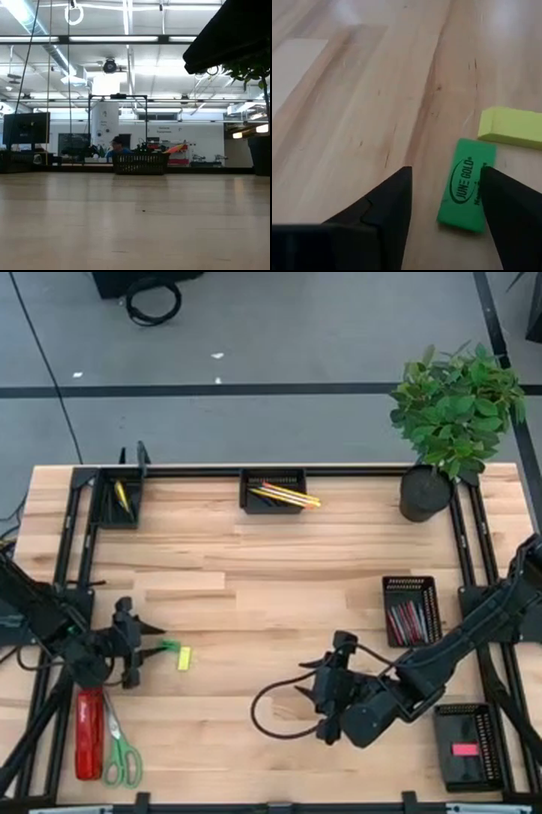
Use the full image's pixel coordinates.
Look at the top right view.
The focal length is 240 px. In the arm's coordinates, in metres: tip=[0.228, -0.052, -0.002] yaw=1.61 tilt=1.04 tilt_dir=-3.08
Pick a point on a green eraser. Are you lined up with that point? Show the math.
Green eraser: pixel (467, 184)
Going straight down, the gripper lands at: (449, 187)
Offset right in the picture ≈ 0.008 m
Offset up in the picture ≈ 0.002 m
Picture right, in the arm's axes = (cos(yaw), sin(yaw)) = (cos(1.61), sin(1.61)) = (-0.039, 0.999)
Picture up, in the arm's axes = (-sin(yaw), cos(yaw)) = (-0.999, -0.039)
Move = offset right × picture right + offset up × picture up = 0.008 × (-0.039, 0.999) + 0.002 × (-0.999, -0.039) = (-0.002, 0.008) m
New position = tip + move = (0.228, -0.052) + (-0.002, 0.008) = (0.226, -0.044) m
Length of the move = √((-0.002)² + 0.008²) = 0.008 m
Lined up (within 0.02 m)? 0.008 < 0.02, so yes
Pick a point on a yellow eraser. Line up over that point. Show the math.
Yellow eraser: pixel (528, 128)
Going straight down, the gripper lands at: (449, 187)
Offset right in the picture ≈ 0.044 m
Offset up in the picture ≈ 0.032 m
Picture right, in the arm's axes = (cos(yaw), sin(yaw)) = (cos(1.61), sin(1.61)) = (-0.039, 0.999)
Picture up, in the arm's axes = (-sin(yaw), cos(yaw)) = (-0.999, -0.039)
Move = offset right × picture right + offset up × picture up = 0.044 × (-0.039, 0.999) + 0.032 × (-0.999, -0.039) = (-0.034, 0.043) m
New position = tip + move = (0.228, -0.052) + (-0.034, 0.043) = (0.194, -0.009) m
Length of the move = √((-0.034)² + 0.043²) = 0.055 m
Lined up to begin with (within 0.02 m)? 0.055 ≥ 0.02, so no
